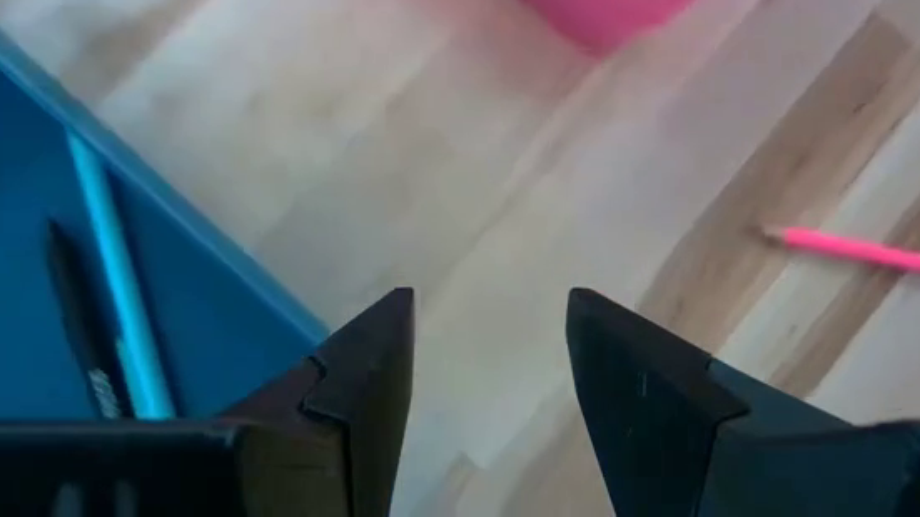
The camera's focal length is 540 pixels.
Query: Drag the black pen at pixel 89,339 horizontally toward the nearest side edge of the frame. Which of its sides is at the back, right or left?
Result: right
Query: If someone blew on the pink pencil at pixel 812,240 from the side facing away from the middle of the photo, which way would it drift in the image, right or left?
Result: left
Query: After a left-right mirror of this image, would the light blue stick at pixel 149,391 sit in the left or right half?
Result: right
Query: Suppose the robot wants the light blue stick at pixel 149,391 to leave its view as fast as possible. Should it rotate the camera left or right?
Result: right
Query: After turning the picture upside down, would the pink pencil at pixel 812,240 end up nearer the top edge than the black pen at pixel 89,339?
Result: no
Query: Suppose a robot labels objects in order along a horizontal pass, and the black pen at pixel 89,339 gets an earlier label than the pink pencil at pixel 812,240. Did it start at the left or right?
Result: left
